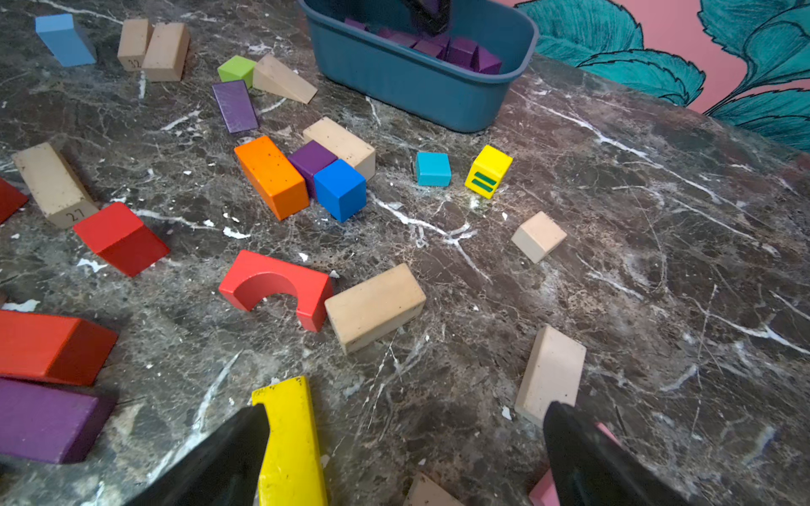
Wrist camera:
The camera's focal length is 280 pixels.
Relative to the yellow bar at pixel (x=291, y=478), does the orange block at pixel (x=271, y=173) belong to the foreground or the background of the shot?
The background.
Would the orange block at pixel (x=271, y=173) be in the half of this photo touching the neighbouring image if the neighbour went on the right?
No.
Before grasping, the arm should get the orange block at pixel (x=271, y=173) into the image centre. Should the camera yaw left or right?
Left.
Treating the image as a 2D array with row 0 at the bottom, is the purple cube at pixel (x=313, y=157) in a higher-numbered row than the yellow bar?
Yes.
If a banner gradually covered the image from the top down, which of the orange block at pixel (x=271, y=173) or the yellow bar would be hidden first?
The orange block.
